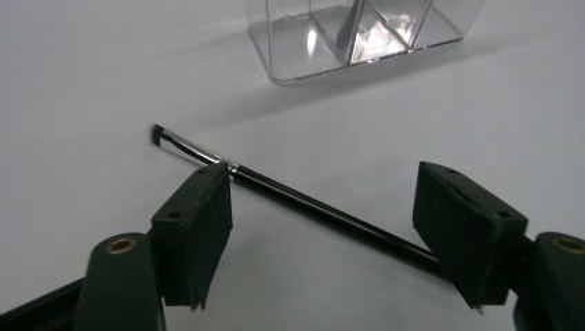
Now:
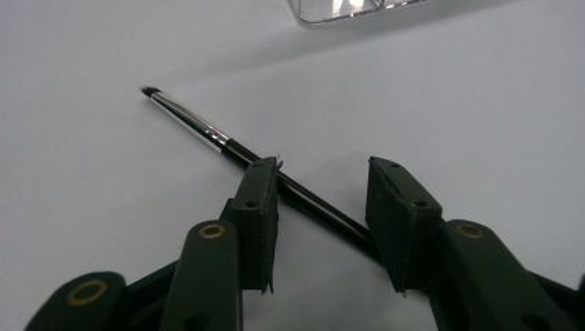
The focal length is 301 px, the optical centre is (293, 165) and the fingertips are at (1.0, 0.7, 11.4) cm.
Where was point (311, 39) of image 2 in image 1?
[283, 96]
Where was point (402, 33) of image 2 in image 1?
[368, 89]
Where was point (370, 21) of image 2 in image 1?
[338, 78]
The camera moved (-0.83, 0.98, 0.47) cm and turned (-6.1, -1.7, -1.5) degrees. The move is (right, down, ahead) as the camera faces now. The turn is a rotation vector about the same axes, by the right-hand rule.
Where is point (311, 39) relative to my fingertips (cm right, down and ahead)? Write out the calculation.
In image 1: (283, 96)
Lens distortion: small
Corrected for the turn = (283, 96) rotated by (6.1, 1.7, 1.5) degrees = (294, 61)
Parallax in y = 61 - 39 = 22 px
Pixels from centre = 61 - 165 = -104 px
Depth = (focal length × move down - pixels from centre × move ahead) / parallax = (301 × 0.98 - (-104) × 0.47) / 22 = (294.98 - (-48.88)) / 22 = 343.86 / 22 = 15.6 cm
Right of the camera = (x - centre x) × depth / focal length = (311 - 293) × 15.6 / 301 = 0.9 cm
Down from the camera = (y - centre y) × depth / focal length = (39 - 165) × 15.6 / 301 = -6.5 cm
From the fingertips = (right, down, depth) - fingertips = (0.9, -6.5, 15.6) - (1.0, 0.7, 11.4) = (-0.1, -7.2, 4.2) cm
Would the fingertips close on that exact spot? no
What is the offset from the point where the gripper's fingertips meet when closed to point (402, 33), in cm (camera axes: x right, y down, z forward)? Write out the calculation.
In image 1: (368, 89)
Lens distortion: small
Corrected for the turn = (368, 89) rotated by (6.1, 1.7, 1.5) degrees = (383, 55)
Parallax in y = 55 - 33 = 22 px
Pixels from centre = 55 - 165 = -110 px
Depth = (focal length × move down - pixels from centre × move ahead) / parallax = (301 × 0.98 - (-110) × 0.47) / 22 = (294.98 - (-51.7)) / 22 = 346.68 / 22 = 15.8 cm
Right of the camera = (x - centre x) × depth / focal length = (402 - 293) × 15.8 / 301 = 5.7 cm
Down from the camera = (y - centre y) × depth / focal length = (33 - 165) × 15.8 / 301 = -6.9 cm
From the fingertips = (right, down, depth) - fingertips = (5.7, -6.9, 15.8) - (1.0, 0.7, 11.4) = (4.7, -7.6, 4.4) cm
Would the fingertips close on that exact spot? no
